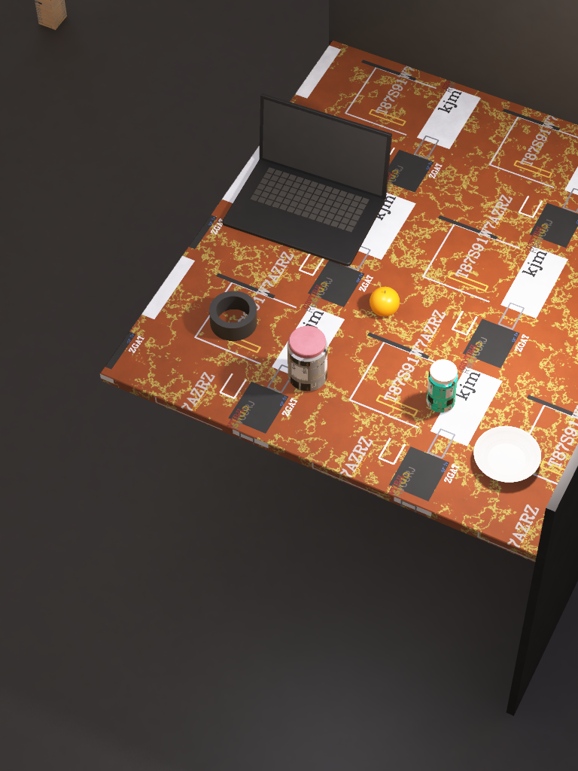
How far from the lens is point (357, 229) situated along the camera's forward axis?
4259mm

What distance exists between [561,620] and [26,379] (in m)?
1.586

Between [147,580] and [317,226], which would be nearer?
[317,226]

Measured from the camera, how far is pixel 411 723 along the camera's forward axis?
14.211 feet

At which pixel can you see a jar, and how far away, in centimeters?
(442,385), 388.0 centimeters

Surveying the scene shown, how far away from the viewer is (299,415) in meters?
3.967

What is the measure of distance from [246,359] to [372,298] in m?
0.318

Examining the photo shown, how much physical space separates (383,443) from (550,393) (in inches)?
15.56

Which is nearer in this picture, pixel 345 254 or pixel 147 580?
pixel 345 254

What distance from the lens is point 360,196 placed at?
14.162 feet

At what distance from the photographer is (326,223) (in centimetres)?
426.9

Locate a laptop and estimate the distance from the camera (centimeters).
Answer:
(313, 181), 434.7 centimeters

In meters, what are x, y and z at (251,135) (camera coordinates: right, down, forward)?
(-0.113, -0.755, 5.454)

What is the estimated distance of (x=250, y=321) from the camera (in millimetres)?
4060

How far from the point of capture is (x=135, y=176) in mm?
5365

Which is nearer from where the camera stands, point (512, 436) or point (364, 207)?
point (512, 436)

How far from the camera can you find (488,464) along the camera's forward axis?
388.0 centimetres

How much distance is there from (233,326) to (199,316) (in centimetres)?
11.5

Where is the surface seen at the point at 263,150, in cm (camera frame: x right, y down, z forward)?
(-6.3, -56.8, 436.7)
